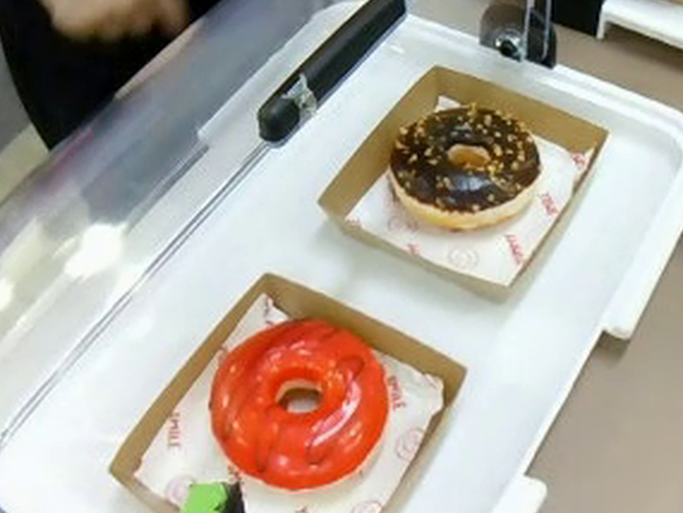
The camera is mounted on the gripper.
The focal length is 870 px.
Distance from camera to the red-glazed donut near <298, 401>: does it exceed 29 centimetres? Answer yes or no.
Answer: Yes.
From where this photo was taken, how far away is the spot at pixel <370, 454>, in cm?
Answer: 44 centimetres.
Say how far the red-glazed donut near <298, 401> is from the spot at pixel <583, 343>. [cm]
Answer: 16 centimetres.
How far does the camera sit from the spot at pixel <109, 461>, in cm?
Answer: 46 centimetres.
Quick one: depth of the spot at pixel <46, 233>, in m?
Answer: 0.31 metres.
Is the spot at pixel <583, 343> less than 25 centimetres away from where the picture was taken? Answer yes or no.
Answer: No.
